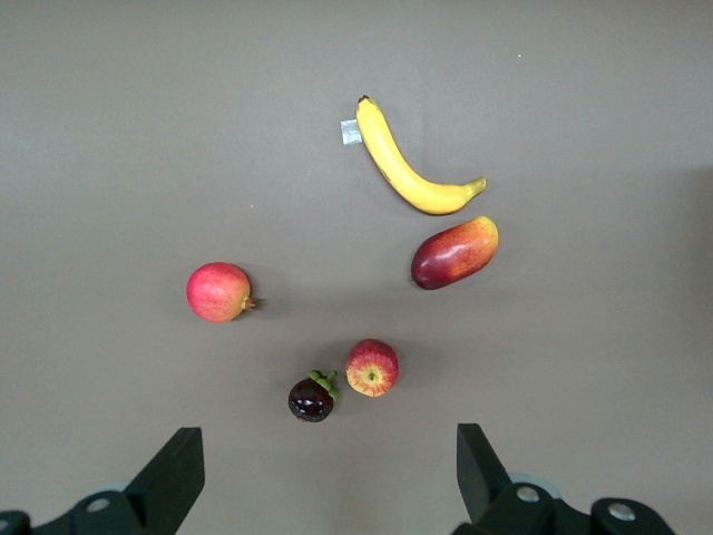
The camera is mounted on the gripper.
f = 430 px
Operator: Can you measure the banana located at <439, 200> to the apple located at <372, 362>? Answer in inches.
Robot: 8.6
Operator: How broad is the apple located at <372, 362>? Answer in inches.
Robot: 2.6
Operator: How far does the camera sit from the banana? Answer in inches.
Robot: 20.8
